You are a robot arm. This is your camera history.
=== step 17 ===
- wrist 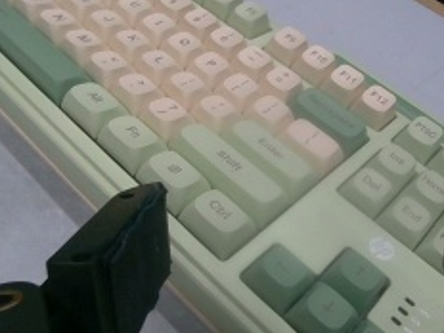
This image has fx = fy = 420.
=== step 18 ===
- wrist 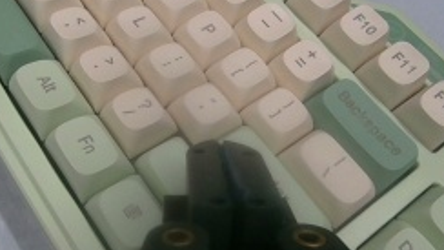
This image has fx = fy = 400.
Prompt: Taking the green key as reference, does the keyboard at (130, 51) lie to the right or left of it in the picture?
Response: left

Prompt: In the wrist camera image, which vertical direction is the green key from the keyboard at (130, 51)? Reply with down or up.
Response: down

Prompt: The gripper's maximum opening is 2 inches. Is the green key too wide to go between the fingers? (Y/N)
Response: N

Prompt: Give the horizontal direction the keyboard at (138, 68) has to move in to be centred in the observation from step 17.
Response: right

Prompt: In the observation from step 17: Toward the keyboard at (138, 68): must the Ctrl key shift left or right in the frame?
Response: left

